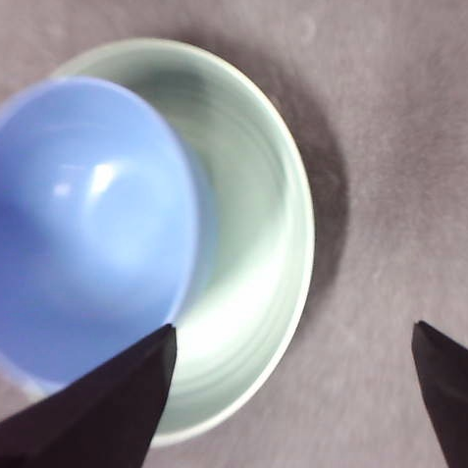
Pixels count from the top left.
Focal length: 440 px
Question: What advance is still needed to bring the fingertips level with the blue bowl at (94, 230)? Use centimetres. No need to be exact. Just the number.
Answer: 14

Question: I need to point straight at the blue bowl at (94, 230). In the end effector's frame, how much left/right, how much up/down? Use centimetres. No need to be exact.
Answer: 12 to the left, 2 down

